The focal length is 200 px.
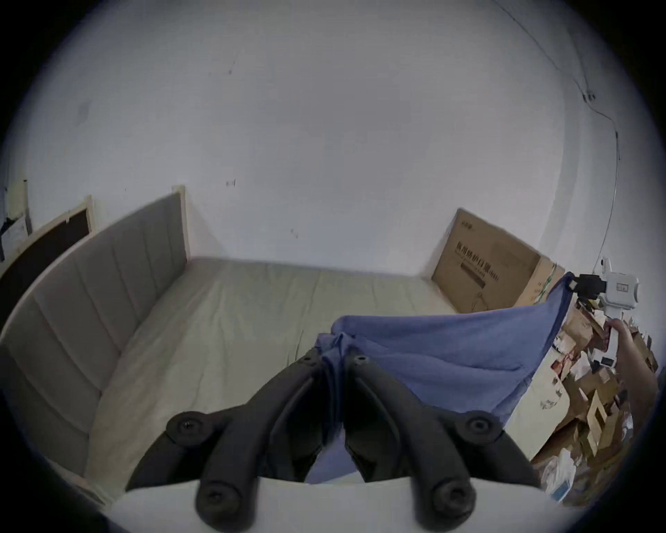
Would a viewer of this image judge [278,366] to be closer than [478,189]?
Yes

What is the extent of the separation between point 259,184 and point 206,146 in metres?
0.34

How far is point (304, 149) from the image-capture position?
2.522 feet

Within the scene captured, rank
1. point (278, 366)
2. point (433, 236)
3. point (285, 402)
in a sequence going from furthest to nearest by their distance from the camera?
point (433, 236)
point (278, 366)
point (285, 402)

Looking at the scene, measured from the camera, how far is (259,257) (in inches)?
39.69

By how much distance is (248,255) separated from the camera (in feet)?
3.25

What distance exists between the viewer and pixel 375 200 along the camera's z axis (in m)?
0.93

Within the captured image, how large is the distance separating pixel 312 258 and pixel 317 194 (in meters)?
0.34

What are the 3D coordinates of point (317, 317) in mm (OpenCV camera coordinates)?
(-61, 189, 732)

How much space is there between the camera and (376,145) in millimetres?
793

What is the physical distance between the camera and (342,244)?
1.03 meters

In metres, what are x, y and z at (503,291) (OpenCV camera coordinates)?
(0.786, 0.110, 0.685)

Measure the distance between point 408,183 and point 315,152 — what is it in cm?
48.2

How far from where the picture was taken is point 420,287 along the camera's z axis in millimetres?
1083

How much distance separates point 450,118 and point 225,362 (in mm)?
1431

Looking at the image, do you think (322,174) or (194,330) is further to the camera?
(322,174)

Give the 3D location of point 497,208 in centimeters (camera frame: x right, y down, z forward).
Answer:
(113.2, -40.6, 101.7)

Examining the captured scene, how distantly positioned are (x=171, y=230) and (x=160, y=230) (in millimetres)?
94

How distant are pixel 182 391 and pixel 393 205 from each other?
113.5 centimetres

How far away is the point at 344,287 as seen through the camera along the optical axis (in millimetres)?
945

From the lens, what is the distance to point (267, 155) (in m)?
0.76

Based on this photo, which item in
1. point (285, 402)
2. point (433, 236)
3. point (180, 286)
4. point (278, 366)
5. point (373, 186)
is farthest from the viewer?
point (433, 236)

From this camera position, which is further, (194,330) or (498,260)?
(498,260)
